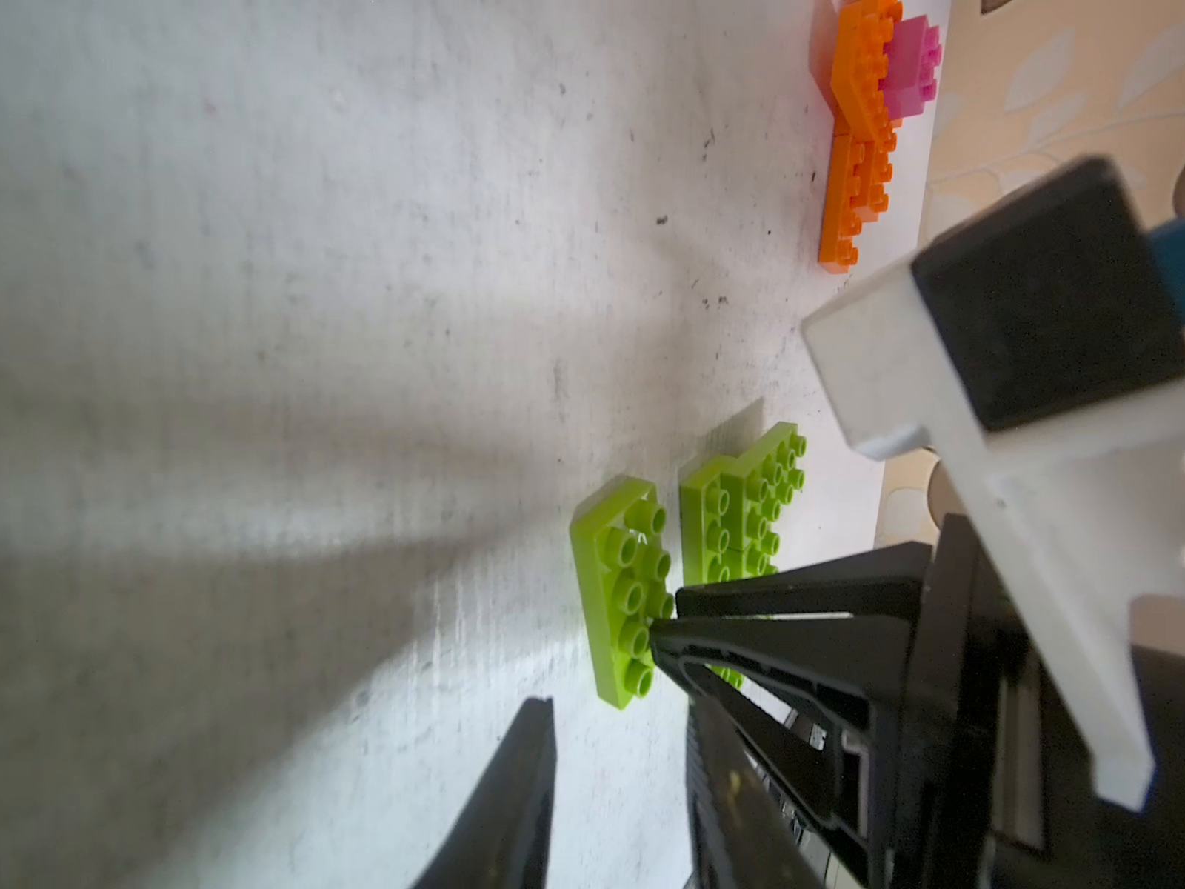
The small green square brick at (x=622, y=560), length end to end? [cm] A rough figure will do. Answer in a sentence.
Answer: The estimate for the length of the small green square brick at (x=622, y=560) is 7 cm.
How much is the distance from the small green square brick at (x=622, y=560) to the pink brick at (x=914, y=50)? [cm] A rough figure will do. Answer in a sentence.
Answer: The small green square brick at (x=622, y=560) and the pink brick at (x=914, y=50) are 28 cm apart.
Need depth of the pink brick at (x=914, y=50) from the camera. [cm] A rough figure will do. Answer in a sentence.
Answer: Looking through the camera, the pink brick at (x=914, y=50) is about 25 cm away.
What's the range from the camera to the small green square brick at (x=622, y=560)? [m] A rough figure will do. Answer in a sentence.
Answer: From the viewpoint of this photo, the small green square brick at (x=622, y=560) is 0.14 m away.
